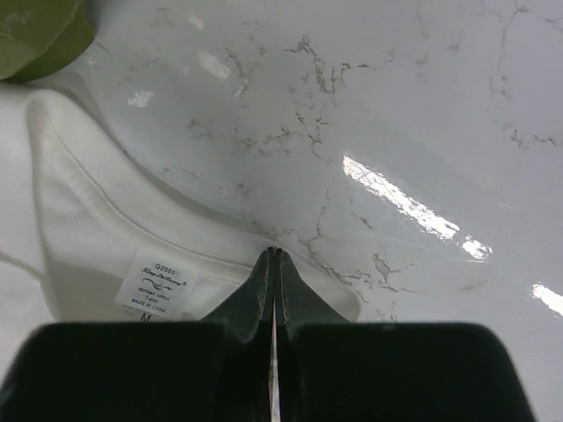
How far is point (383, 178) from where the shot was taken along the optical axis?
0.143 metres

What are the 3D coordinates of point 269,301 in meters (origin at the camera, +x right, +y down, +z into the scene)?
(-0.003, 0.024, 0.092)

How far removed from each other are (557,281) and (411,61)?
11.2 cm

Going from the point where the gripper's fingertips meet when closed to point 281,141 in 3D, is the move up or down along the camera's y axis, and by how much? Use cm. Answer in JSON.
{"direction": "up", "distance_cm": 5.0}

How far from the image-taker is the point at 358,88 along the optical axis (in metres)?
0.137

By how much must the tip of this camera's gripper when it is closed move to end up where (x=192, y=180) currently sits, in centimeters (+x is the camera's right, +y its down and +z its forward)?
(-3.6, -3.4, 0.0)

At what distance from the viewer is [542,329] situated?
15.1 centimetres

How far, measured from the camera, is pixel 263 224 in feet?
0.495

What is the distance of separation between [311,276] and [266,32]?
0.340ft

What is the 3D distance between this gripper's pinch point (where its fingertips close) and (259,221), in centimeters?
1.8

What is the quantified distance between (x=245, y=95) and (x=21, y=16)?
7.5cm

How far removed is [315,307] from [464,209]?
0.092 meters

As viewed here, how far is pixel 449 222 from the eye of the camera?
5.70 inches

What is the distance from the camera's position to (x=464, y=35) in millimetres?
131

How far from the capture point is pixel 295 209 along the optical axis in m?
0.148

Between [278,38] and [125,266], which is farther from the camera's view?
[125,266]

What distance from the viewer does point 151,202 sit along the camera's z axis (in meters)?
0.152

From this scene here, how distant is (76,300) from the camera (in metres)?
0.162

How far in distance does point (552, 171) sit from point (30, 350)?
6.82 inches

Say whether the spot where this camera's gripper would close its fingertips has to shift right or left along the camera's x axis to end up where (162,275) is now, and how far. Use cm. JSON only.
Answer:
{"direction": "left", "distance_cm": 5.2}

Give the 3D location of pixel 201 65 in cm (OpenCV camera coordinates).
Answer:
(-3.2, -6.0, 14.0)

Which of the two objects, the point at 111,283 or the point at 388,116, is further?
the point at 111,283

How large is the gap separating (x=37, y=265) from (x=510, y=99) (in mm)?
216

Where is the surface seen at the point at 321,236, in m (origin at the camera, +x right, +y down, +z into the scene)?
(0.018, 0.011, 0.150)
